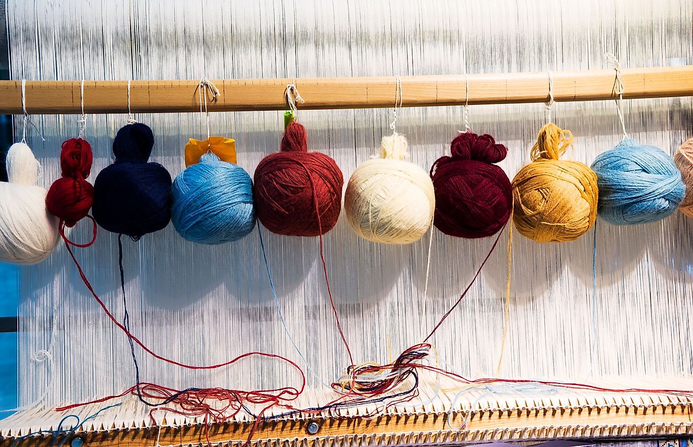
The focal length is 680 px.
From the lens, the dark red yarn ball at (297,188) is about 70.9 cm away.
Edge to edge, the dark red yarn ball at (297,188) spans 9.6 cm.
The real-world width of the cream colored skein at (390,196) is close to 9.6 cm.
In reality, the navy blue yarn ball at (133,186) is 7.9 cm wide.
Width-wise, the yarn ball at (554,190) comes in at 9.2 cm.
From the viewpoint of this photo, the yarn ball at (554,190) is 74.0 cm away.
